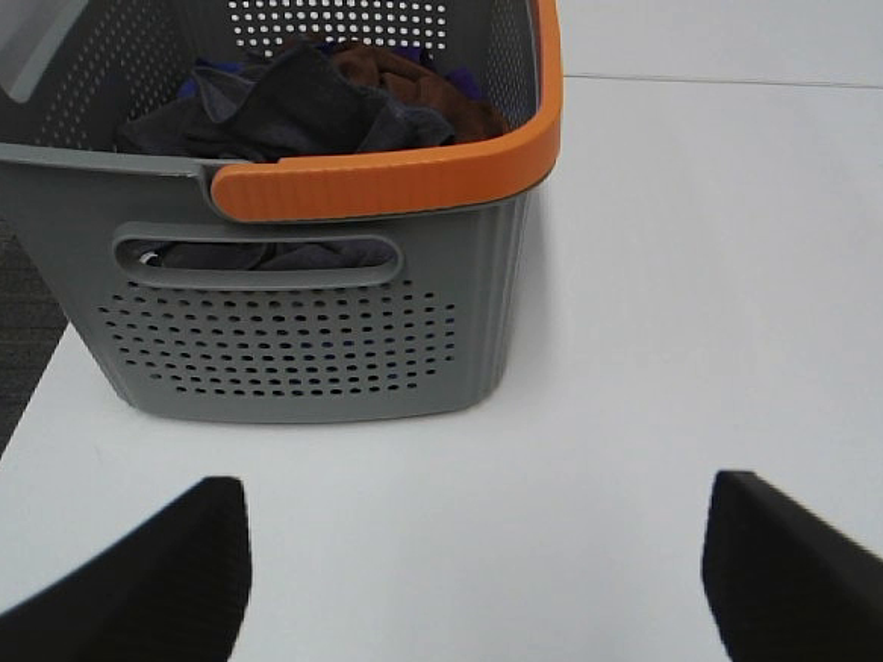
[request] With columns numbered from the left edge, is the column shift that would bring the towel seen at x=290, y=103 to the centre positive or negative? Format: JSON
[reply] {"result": "positive"}
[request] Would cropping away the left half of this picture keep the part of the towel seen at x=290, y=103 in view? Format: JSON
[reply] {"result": "no"}
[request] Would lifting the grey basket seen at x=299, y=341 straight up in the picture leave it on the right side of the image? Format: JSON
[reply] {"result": "no"}
